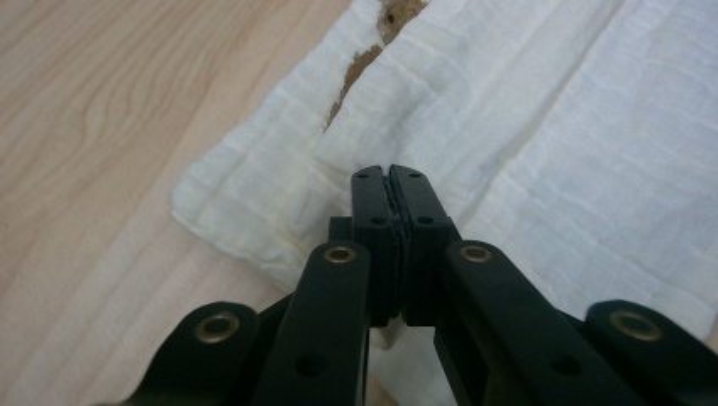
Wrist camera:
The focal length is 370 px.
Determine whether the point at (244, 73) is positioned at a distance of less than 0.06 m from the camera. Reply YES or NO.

NO

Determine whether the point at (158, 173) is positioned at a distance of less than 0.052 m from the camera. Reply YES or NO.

NO

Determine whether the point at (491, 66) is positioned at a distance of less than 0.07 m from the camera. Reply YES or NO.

NO

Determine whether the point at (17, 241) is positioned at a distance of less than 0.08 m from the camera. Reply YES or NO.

NO

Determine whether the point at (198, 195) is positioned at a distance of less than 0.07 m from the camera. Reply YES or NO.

NO

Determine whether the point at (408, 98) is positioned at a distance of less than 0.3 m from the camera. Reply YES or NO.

YES

